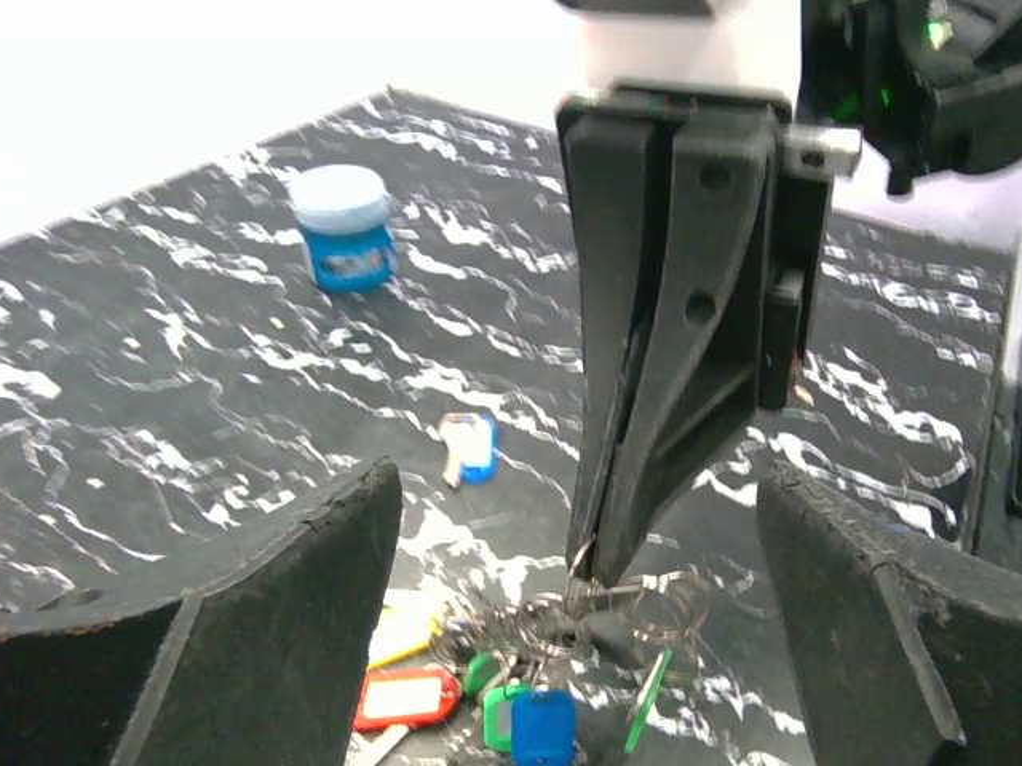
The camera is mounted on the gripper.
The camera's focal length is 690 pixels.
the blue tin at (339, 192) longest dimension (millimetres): 93
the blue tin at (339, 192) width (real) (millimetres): 61
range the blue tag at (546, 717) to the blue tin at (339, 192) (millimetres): 378
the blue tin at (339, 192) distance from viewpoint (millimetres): 478
